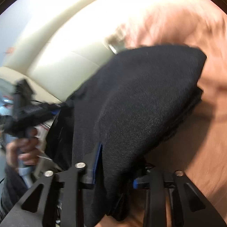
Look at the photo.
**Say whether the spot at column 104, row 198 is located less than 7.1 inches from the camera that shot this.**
yep

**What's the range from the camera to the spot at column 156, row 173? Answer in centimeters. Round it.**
roughly 7 centimeters

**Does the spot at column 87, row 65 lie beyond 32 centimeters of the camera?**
yep

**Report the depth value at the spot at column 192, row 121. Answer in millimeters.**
roughly 147 millimeters

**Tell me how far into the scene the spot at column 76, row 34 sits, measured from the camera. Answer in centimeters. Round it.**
roughly 42 centimeters

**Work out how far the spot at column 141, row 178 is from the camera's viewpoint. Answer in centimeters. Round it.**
roughly 7 centimeters

